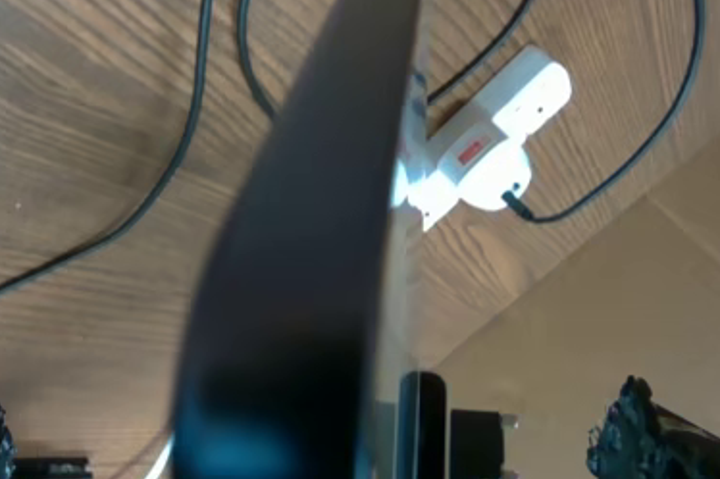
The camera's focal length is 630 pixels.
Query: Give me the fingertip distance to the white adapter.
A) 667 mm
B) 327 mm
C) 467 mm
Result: B
